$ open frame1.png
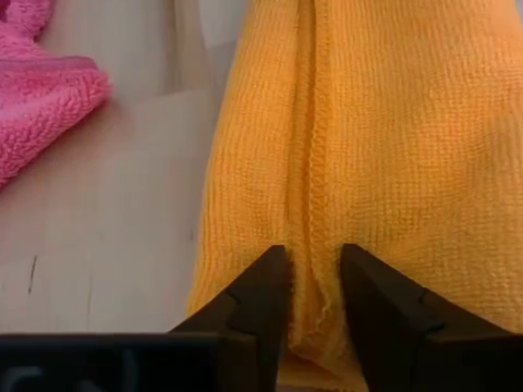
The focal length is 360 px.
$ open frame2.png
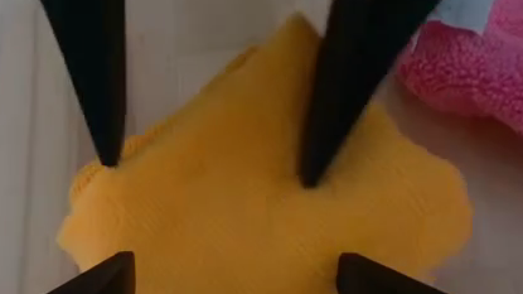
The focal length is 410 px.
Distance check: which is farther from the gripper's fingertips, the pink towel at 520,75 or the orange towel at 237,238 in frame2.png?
The pink towel.

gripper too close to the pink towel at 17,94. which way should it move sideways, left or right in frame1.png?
Right.

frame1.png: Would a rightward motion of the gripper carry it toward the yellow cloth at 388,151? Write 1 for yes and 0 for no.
1

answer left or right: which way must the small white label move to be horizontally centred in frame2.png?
Left.

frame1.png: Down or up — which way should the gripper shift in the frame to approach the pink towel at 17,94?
Up.

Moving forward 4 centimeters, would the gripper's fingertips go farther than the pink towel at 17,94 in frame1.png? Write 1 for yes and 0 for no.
0

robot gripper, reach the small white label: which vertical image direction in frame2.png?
Up.

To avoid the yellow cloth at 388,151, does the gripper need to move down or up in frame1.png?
Down.

